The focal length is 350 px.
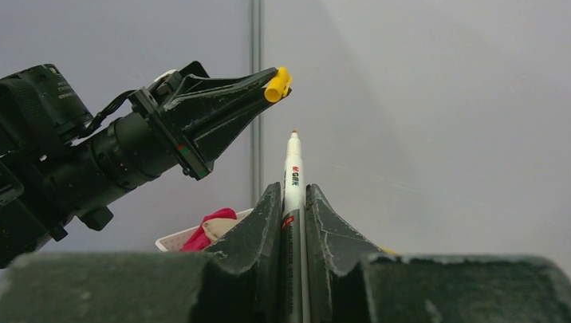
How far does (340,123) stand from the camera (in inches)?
33.31

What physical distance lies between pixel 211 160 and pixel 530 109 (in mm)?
577

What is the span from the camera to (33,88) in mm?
266

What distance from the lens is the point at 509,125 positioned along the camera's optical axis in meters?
0.599

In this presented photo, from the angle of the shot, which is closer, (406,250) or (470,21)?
(470,21)

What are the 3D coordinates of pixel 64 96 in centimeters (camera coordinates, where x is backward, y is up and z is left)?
(-28.2, 5.3, 17.9)

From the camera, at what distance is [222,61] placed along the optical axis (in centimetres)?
91.6

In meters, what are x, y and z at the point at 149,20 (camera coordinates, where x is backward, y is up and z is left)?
(-0.757, 0.311, 0.298)

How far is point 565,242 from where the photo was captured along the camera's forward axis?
57.3 centimetres

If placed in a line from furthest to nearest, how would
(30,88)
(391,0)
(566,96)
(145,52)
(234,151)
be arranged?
(234,151)
(145,52)
(391,0)
(566,96)
(30,88)

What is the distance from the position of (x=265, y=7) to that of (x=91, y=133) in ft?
2.519

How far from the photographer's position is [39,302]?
1.31 inches

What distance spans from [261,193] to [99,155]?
0.848 metres

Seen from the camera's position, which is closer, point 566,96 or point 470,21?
point 566,96

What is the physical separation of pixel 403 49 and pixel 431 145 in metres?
0.210

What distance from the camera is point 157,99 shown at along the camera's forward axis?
28.5cm

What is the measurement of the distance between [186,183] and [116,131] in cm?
66.0

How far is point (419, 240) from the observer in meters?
0.760

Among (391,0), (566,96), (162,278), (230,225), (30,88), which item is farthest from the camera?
(230,225)

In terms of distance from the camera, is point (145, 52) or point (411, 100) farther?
point (145, 52)

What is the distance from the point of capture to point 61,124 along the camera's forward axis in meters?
0.275

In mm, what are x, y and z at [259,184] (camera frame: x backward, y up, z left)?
(-1090, -72, 80)
